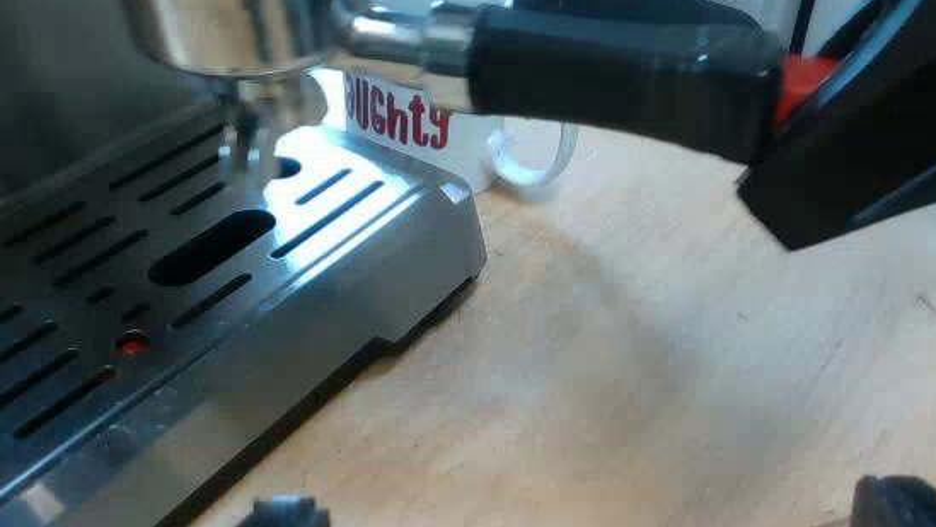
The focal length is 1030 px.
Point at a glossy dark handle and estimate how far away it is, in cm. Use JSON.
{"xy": [694, 87], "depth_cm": 23.0}
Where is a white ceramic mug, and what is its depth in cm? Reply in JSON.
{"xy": [392, 115], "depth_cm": 49.0}
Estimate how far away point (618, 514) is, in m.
0.371
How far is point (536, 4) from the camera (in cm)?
109.5
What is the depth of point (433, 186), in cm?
42.5
